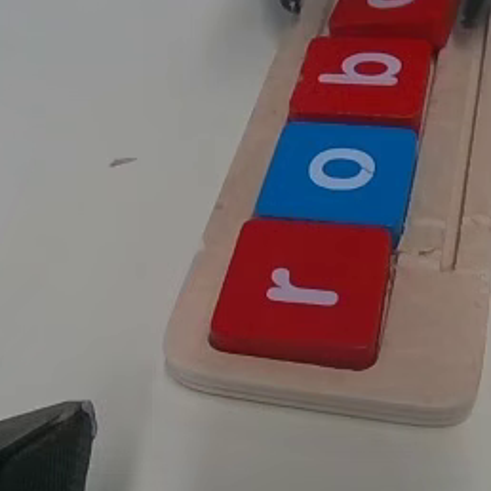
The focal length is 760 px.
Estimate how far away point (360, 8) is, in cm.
19.3
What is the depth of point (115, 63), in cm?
20.9
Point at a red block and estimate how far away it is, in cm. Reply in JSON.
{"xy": [303, 288], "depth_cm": 14.0}
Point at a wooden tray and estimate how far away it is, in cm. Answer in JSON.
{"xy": [423, 381], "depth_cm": 13.2}
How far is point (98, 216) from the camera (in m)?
0.173
